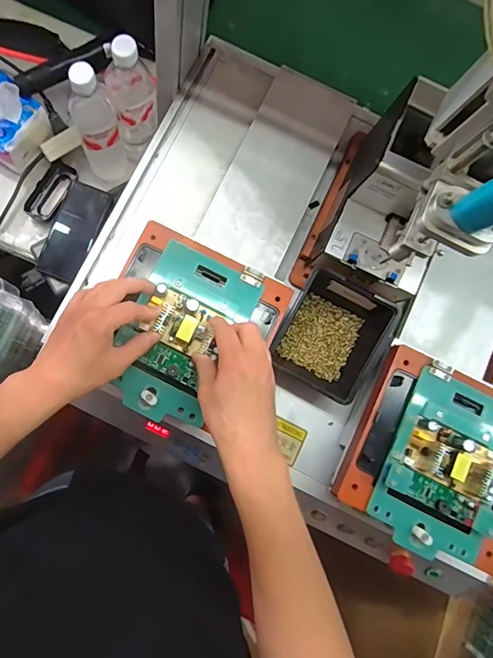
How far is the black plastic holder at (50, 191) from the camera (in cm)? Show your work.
Edges: (67, 164), (33, 217)
Physical size ≈ 10.9 cm
Size in the image = √((67 - 33)² + (217 - 164)²) = 63 px
Focal length ≈ 410 px
Depth = focal length × physical size / size in the image = 410 × 10.9 / 63 = 70.9 cm
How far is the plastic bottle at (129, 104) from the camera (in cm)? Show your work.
Edges: (114, 37), (149, 143)
Physical size ≈ 16.6 cm
Size in the image = √((149 - 114)² + (143 - 37)²) = 112 px
Depth = focal length × physical size / size in the image = 410 × 16.6 / 112 = 60.8 cm
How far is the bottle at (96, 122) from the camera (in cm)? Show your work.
Edges: (72, 65), (121, 183)
Physical size ≈ 19.0 cm
Size in the image = √((121 - 72)² + (183 - 65)²) = 128 px
Depth = focal length × physical size / size in the image = 410 × 19.0 / 128 = 60.9 cm
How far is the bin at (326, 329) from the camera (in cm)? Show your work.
Edges: (359, 285), (305, 383)
Physical size ≈ 14.4 cm
Size in the image = √((359 - 305)² + (383 - 285)²) = 112 px
Depth = focal length × physical size / size in the image = 410 × 14.4 / 112 = 52.7 cm
